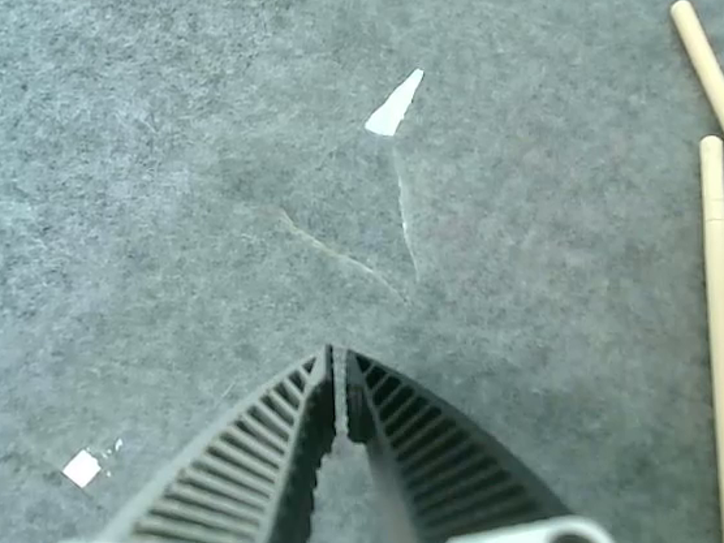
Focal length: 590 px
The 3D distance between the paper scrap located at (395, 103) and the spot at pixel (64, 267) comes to 4.2 inches.
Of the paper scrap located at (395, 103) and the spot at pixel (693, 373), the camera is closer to the spot at pixel (693, 373).
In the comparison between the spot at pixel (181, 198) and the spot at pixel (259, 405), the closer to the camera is the spot at pixel (259, 405).
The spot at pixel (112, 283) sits 6.6 inches from the camera.
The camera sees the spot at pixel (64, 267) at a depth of 6.7 inches.
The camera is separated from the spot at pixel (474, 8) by 7.4 inches.
